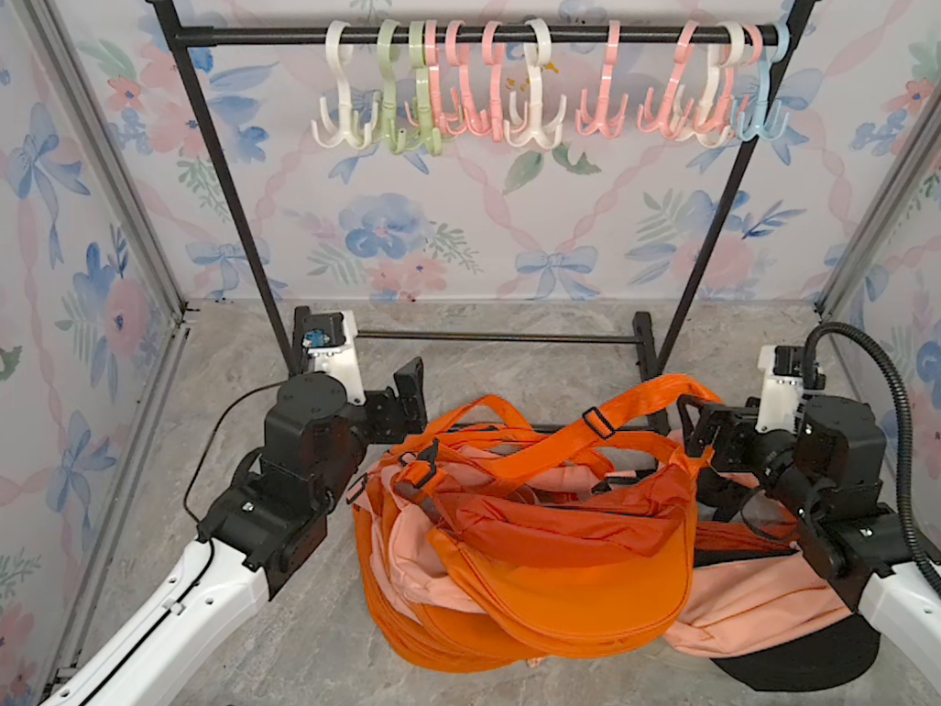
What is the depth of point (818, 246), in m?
1.18
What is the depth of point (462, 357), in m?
1.17
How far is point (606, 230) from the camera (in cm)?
115.8
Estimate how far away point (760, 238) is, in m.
1.16
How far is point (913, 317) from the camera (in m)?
1.05
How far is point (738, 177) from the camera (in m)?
0.81
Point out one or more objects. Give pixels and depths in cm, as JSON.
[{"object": "white plastic hook left end", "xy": [353, 127], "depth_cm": 73.5}, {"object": "white plastic hook", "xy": [537, 39], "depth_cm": 66.6}, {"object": "green plastic hook", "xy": [389, 36], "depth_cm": 66.5}]
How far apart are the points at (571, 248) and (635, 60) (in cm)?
32.7
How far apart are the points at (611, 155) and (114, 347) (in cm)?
83.6
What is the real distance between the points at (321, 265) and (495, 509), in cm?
64.6
